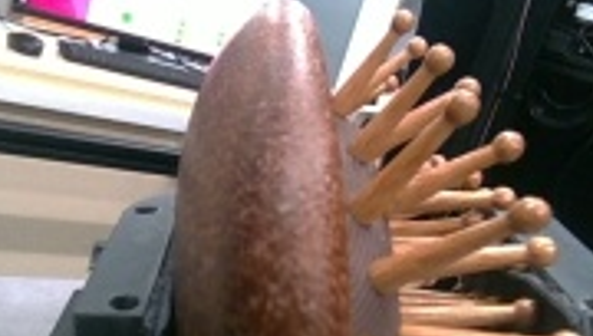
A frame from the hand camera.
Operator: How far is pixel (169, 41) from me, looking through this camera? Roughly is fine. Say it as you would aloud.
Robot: one hundred sixty-nine centimetres
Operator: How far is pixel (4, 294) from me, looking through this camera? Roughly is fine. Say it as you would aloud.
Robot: one hundred ninety-one centimetres
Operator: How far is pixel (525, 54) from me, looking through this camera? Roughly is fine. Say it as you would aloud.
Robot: one hundred thirty-seven centimetres
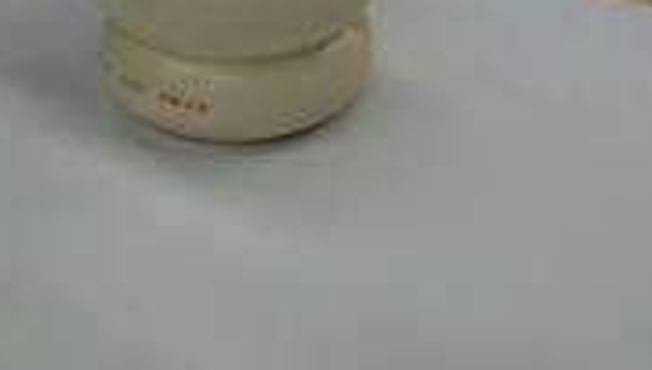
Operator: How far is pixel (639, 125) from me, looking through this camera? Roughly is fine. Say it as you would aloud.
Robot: thirty centimetres
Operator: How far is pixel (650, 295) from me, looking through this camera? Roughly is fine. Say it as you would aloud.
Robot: twenty-three centimetres
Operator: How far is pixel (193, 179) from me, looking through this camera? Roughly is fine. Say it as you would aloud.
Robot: twenty-six centimetres
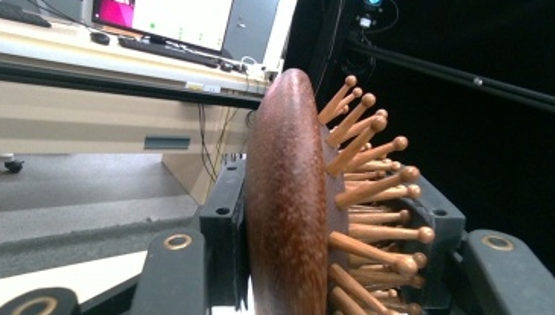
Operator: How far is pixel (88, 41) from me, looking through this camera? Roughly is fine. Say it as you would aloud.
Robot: one hundred twenty-five centimetres
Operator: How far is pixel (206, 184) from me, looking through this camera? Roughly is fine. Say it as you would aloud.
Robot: one hundred seventy-six centimetres
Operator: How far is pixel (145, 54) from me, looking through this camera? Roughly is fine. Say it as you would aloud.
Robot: one hundred thirty-eight centimetres
